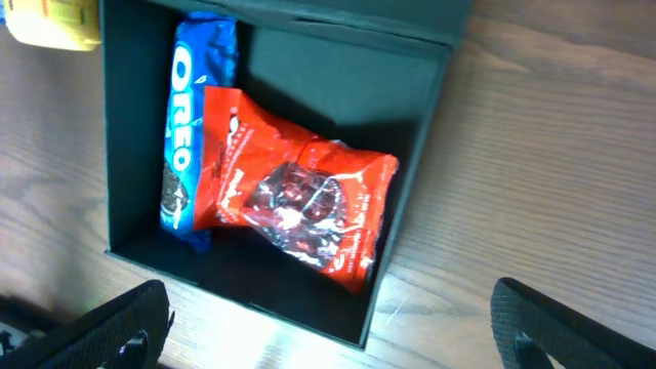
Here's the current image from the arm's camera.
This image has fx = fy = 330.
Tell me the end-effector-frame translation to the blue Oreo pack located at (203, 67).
left 0.085 m, then up 0.049 m, then forward 0.168 m

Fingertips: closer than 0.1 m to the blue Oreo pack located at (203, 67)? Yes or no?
no

